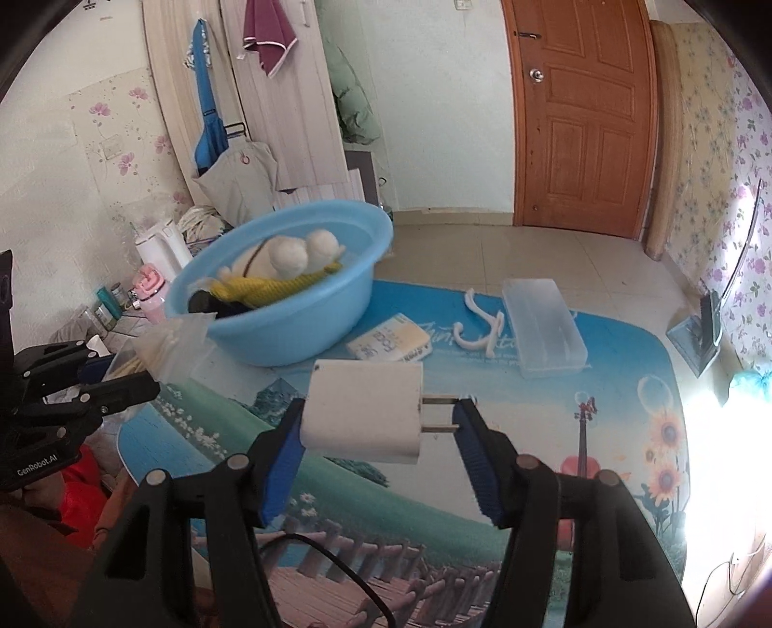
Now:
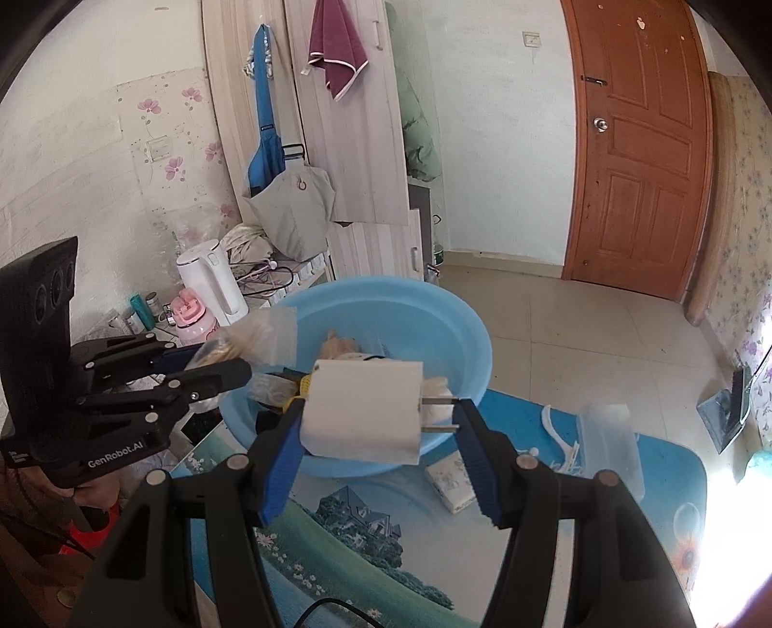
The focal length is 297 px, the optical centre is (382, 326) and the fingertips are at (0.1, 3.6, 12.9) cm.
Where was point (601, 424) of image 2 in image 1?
[526, 296]
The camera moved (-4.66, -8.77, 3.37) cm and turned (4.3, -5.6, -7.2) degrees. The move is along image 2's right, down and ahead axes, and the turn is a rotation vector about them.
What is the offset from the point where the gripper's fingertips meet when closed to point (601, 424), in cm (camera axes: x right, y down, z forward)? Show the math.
In image 1: (526, 296)
Lens distortion: too large to triangulate
Depth by eye ~ 22.0 cm
Right of the camera ~ 21.5 cm
Down from the camera ~ 9.6 cm
From the fingertips = (right, down, depth) - fingertips = (21.5, 9.6, 22.0) - (0.1, 3.6, 12.9) = (21.4, 6.0, 9.1) cm
Between the fingers? no
